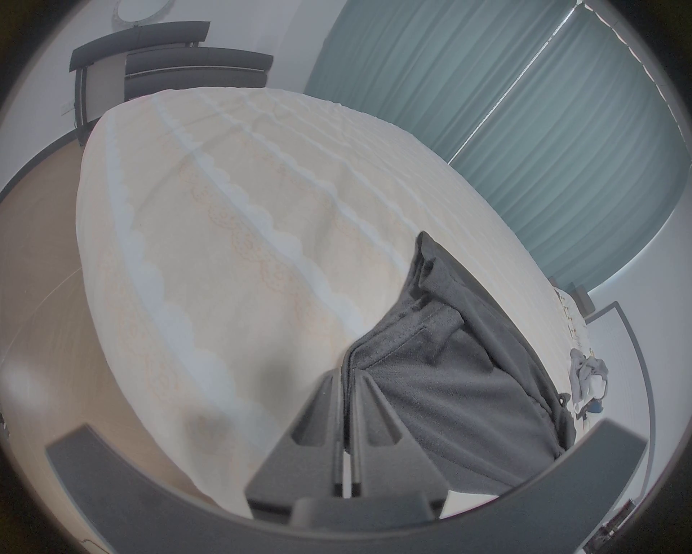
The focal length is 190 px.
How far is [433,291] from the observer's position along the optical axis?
150mm

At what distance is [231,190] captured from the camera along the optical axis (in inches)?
4.72

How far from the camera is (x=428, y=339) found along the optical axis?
0.126 meters

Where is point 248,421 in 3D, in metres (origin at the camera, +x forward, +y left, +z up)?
(0.062, 0.041, -0.061)

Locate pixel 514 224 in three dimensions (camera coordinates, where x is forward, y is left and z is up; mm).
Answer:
(1145, -1349, 419)

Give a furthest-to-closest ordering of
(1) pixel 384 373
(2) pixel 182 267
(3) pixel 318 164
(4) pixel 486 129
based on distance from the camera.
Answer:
(4) pixel 486 129 → (3) pixel 318 164 → (1) pixel 384 373 → (2) pixel 182 267

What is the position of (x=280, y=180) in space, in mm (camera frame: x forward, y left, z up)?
(149, 57, 86)

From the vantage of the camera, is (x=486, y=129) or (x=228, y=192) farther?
(x=486, y=129)

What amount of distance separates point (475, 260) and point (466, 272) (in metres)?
0.095

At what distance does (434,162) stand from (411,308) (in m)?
0.790

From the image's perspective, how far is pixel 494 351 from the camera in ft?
0.513

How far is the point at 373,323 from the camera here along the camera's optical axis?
0.384 feet

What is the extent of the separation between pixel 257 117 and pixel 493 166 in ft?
5.276

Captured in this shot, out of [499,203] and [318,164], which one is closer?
[318,164]

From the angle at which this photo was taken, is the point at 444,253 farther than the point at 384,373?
Yes

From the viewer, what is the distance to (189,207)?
3.84 inches

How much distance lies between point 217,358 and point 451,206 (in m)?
0.446

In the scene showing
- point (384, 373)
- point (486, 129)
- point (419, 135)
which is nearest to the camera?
point (384, 373)

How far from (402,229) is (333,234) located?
3.61 inches

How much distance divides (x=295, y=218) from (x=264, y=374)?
0.344 feet

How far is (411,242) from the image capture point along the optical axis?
0.191m

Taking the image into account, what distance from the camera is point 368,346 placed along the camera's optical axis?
0.105m

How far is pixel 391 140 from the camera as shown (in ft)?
1.639
